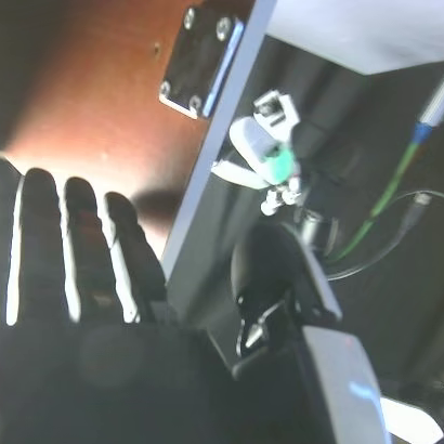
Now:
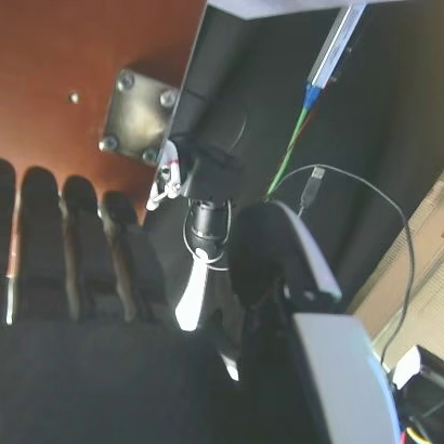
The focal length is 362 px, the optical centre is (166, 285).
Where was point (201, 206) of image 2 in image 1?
[309, 218]
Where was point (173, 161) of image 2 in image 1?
[295, 176]
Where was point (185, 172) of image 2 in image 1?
[304, 186]
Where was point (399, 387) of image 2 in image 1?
out of view
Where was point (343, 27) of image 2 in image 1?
out of view
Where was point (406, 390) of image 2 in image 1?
out of view
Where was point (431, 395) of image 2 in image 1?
out of view
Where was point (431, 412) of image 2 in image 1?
out of view
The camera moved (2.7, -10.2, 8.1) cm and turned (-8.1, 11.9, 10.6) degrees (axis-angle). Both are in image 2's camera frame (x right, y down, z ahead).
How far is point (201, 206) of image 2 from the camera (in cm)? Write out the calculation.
In image 1: (309, 218)
Lens distortion: small
Corrected for the turn = (309, 218) rotated by (8.1, -11.9, -10.6) degrees = (213, 150)
Disparity in y = 150 - 206 = -56 px
Pixels from centre = 150 - 285 = -135 px
Depth = (focal length * move down - pixels from centre * move ahead) / disparity = (362 * (-10.2) - (-135) * 8.1) / (-56) = (-3692.4 - (-1093.5)) / (-56) = -2598.9 / (-56) = 46.4 cm
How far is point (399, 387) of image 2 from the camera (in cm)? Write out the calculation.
In image 1: out of view, so can't triangulate
Depth by eye ≈ 43.8 cm
